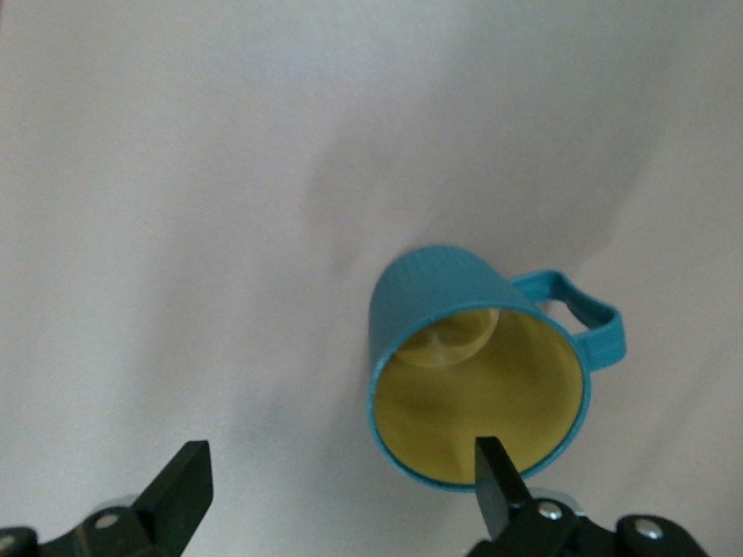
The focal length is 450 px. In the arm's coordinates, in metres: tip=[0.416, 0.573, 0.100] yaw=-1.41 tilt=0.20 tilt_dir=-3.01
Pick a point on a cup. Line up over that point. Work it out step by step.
Cup: at (470, 362)
Going straight down, the gripper lands at: (354, 327)
Gap right in the picture ≈ 0.063 m
Gap up in the picture ≈ -0.011 m
Picture right, in the arm's axes = (cos(yaw), sin(yaw)) = (cos(-1.41), sin(-1.41)) = (0.160, -0.987)
Picture up, in the arm's axes = (-sin(yaw), cos(yaw)) = (0.987, 0.160)
Move = gap right × picture right + gap up × picture up = 0.063 × (0.160, -0.987) + (-0.011) × (0.987, 0.160) = (-0.001, -0.064) m
Target = tip + move = (0.416, 0.573) + (-0.001, -0.064) = (0.415, 0.509) m
Distance to move = √((-0.001)² + (-0.064)²) = 0.064 m
Lined up before moving (within 0.02 m)? 0.064 ≥ 0.02, so no
